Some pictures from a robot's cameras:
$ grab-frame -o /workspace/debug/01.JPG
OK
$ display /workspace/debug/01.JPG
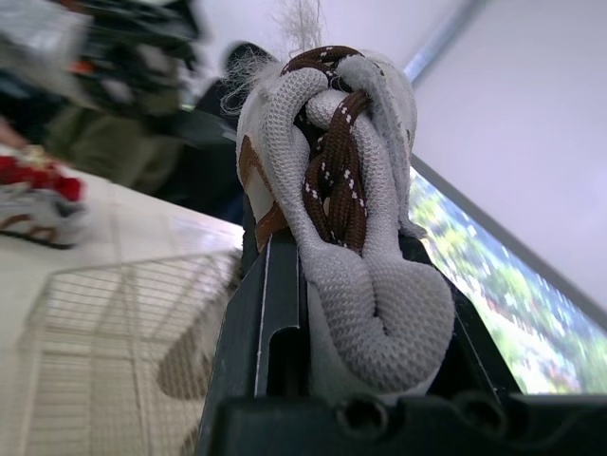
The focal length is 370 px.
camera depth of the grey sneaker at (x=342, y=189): 7 cm.
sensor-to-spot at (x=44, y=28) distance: 26 cm.
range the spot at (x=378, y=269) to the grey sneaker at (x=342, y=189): 2 cm.
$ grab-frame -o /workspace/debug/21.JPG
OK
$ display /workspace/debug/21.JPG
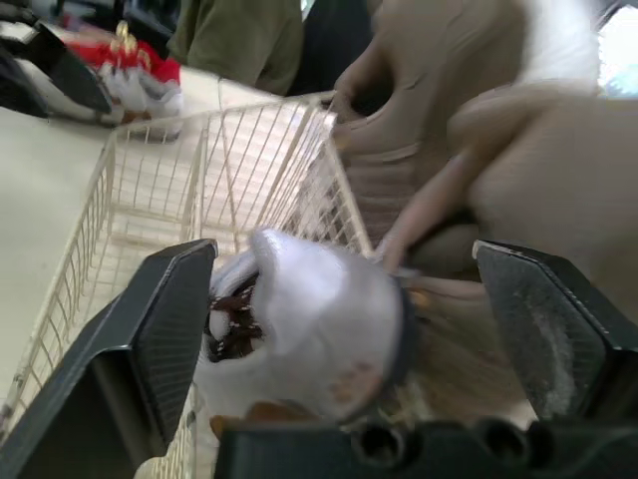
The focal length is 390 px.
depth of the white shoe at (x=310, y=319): 12 cm.
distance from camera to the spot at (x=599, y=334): 6 cm.
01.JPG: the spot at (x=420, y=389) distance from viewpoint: 6 cm.
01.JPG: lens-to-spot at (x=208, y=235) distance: 78 cm.
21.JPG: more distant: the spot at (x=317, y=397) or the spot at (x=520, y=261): The spot at (x=317, y=397).
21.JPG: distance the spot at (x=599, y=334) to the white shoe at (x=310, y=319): 8 cm.
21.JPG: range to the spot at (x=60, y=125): 42 cm.
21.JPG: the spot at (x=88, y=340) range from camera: 6 cm.
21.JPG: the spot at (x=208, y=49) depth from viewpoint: 82 cm.
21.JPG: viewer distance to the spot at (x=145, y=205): 37 cm.
